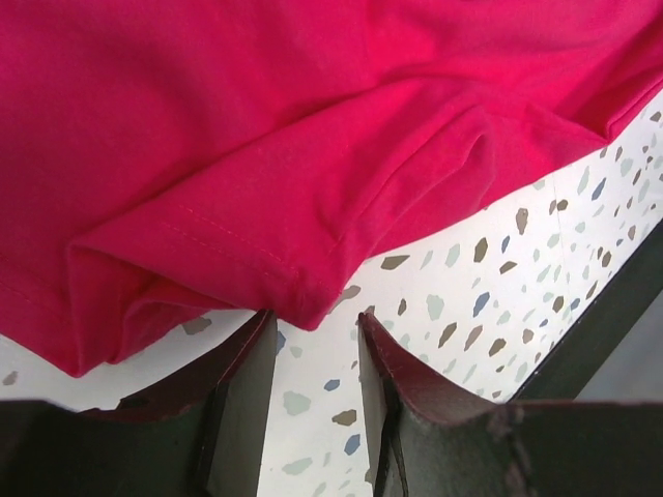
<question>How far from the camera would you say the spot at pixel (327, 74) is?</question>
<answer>Depth: 134 mm.</answer>
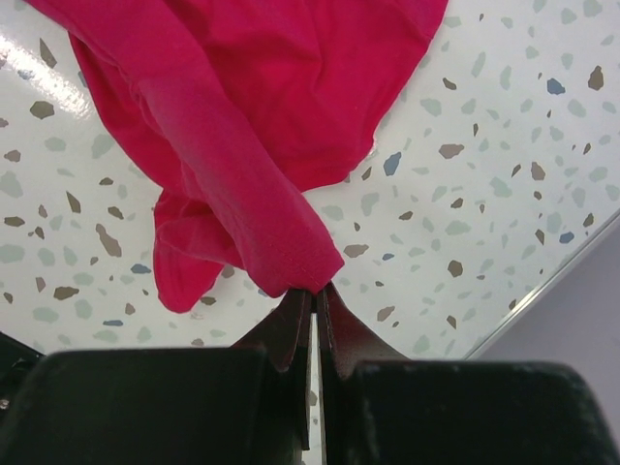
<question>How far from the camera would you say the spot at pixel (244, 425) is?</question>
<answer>Depth: 32 mm.</answer>
